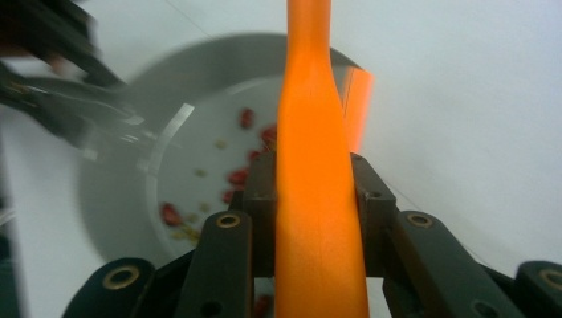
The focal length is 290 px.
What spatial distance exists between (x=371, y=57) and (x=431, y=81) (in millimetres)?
46

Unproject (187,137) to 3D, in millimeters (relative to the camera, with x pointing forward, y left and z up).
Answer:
(207, 67, 15)

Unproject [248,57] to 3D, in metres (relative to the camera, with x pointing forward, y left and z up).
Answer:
(0.227, 0.025, 0.080)

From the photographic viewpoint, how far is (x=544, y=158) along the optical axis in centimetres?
15.2

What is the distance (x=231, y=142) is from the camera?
19.7cm

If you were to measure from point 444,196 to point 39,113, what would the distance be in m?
0.230

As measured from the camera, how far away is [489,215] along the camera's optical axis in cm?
14.2

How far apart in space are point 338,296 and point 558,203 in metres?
0.143

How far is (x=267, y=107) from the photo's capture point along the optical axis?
208 mm

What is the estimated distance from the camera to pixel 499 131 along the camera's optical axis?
164 millimetres

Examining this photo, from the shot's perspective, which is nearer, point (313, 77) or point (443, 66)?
point (313, 77)

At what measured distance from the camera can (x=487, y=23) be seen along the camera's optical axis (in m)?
0.211

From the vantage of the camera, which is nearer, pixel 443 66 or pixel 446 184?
pixel 446 184

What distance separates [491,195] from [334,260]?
122mm

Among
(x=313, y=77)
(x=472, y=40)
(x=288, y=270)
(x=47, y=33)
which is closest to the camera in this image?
(x=288, y=270)

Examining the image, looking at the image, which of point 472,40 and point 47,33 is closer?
point 47,33

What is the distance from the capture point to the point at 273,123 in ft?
0.652

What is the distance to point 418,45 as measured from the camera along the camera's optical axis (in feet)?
0.694

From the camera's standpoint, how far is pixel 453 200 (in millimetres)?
149

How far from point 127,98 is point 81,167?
54 millimetres

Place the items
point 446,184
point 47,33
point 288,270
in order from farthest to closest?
1. point 47,33
2. point 446,184
3. point 288,270

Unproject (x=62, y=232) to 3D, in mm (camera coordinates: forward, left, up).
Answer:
(183, 139, -47)

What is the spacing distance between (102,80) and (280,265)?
187mm
